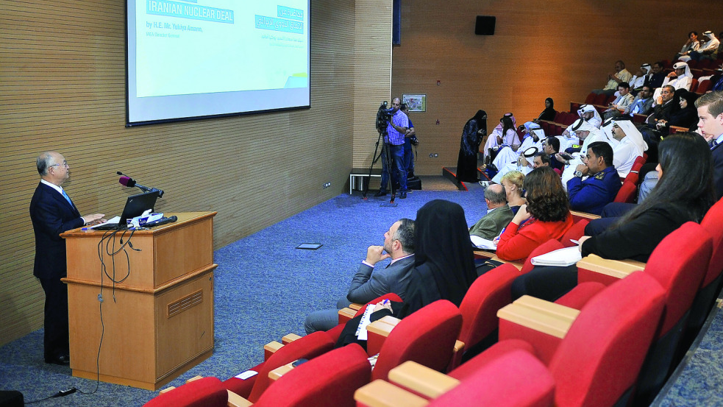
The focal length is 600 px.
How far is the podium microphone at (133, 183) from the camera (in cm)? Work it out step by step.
Edges: (116, 173), (163, 194)
True size across the line of sight ≈ 29.5 cm
Size in pixels = √((163 - 116)² + (194 - 173)²) = 51 px
Depth = focal length · true size / size in pixels = 600 · 29.5 / 51 = 347.1 cm
